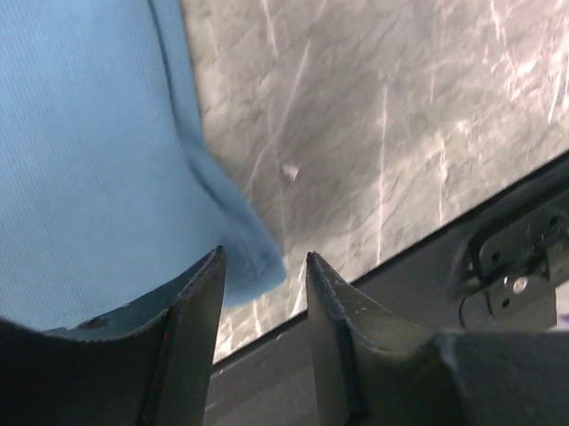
The range from the camera to point (x=253, y=21) is 0.138 m.
The estimated depth of point (x=211, y=385) from the camera is 0.197 m.
Point (x=16, y=20) appears at a camera distance of 0.118 m.
Along the camera's viewing axis, point (x=259, y=88) is 0.147 m out.
The range from the camera to point (x=85, y=155) is 0.138 m.
